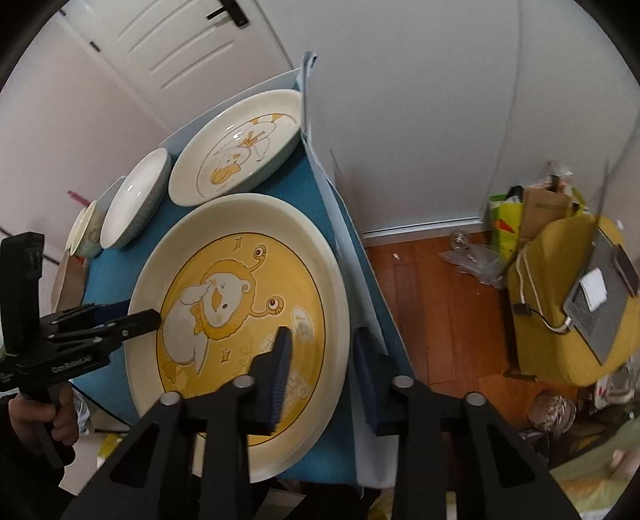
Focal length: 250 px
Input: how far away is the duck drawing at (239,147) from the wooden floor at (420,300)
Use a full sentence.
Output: The direct distance between the wooden floor at (420,300) and the duck drawing at (239,147) works out to 27.9 in.
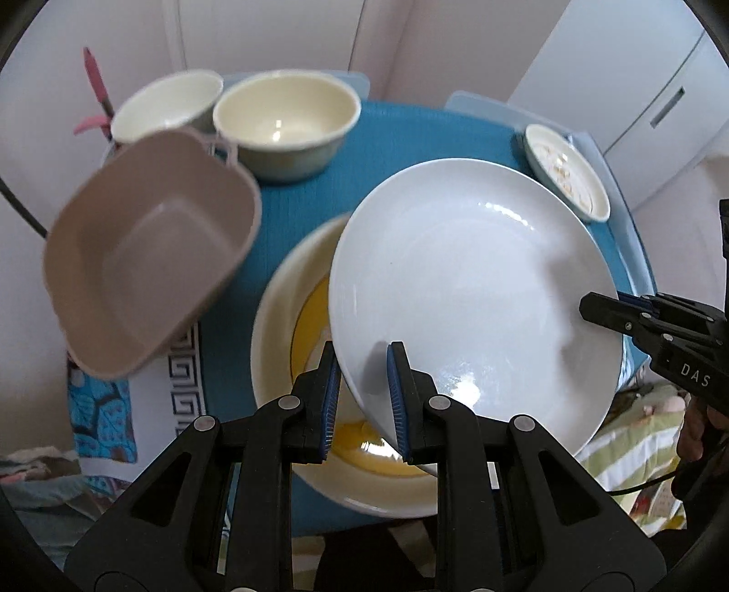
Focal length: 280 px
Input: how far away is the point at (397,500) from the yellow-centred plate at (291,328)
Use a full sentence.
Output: The direct distance between the yellow-centred plate at (291,328) and the point at (397,500) works out to 4.8 in.
